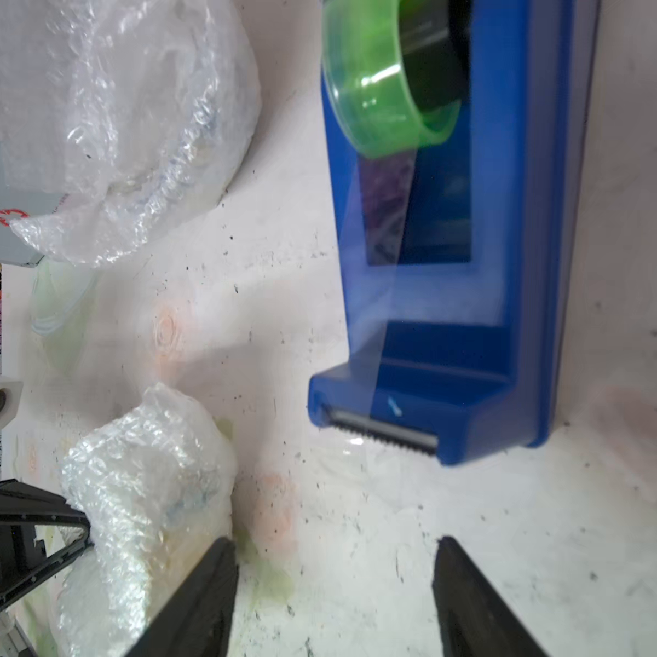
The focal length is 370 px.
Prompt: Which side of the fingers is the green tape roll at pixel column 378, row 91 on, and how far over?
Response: 0.9cm right

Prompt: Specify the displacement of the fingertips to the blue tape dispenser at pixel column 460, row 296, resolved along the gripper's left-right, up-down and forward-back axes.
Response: 3.1cm right, 5.5cm up and 2.6cm forward

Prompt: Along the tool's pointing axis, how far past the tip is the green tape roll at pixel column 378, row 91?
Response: 3.5cm

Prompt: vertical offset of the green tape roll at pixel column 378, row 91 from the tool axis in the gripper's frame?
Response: 9.8cm up

